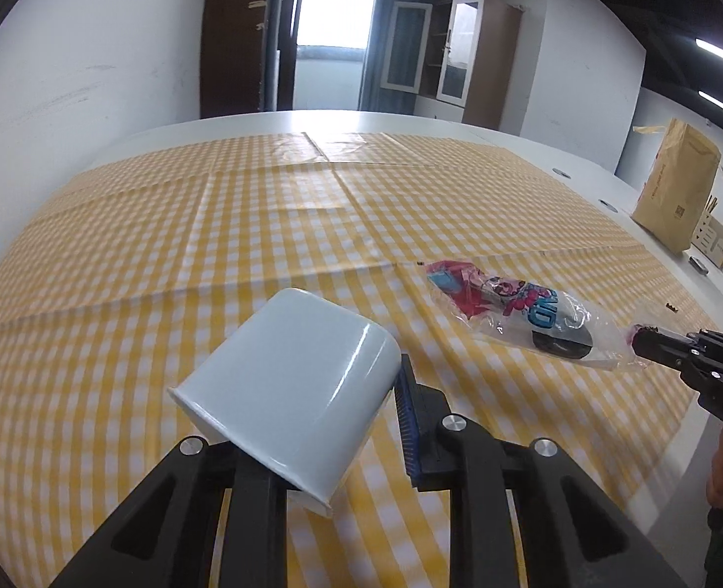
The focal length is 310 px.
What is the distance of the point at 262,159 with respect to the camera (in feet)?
1.497

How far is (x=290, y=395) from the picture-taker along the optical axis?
0.077 m

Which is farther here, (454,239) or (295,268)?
(454,239)

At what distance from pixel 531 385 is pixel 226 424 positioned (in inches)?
7.57

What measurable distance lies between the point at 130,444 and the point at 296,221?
0.835 feet

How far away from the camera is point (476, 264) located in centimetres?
28.2

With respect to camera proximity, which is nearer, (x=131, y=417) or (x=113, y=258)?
(x=131, y=417)

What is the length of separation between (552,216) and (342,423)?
0.504 m

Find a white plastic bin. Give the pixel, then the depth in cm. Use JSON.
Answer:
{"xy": [289, 391], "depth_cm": 7.8}

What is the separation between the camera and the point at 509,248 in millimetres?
318

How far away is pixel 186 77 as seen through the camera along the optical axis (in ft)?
4.135

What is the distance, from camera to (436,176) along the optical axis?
0.466 meters

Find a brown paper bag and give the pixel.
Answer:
[675, 193]

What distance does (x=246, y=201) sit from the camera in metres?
0.337

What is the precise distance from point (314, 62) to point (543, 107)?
2.420 m

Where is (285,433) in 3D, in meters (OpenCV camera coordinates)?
(-0.019, 0.035, 0.070)

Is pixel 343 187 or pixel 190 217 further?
pixel 343 187

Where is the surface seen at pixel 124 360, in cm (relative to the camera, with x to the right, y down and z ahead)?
(-16.3, 4.5, 15.8)

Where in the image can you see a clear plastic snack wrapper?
(506, 312)

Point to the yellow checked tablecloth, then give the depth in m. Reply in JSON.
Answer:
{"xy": [215, 242], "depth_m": 0.267}

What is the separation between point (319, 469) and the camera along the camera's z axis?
67 mm
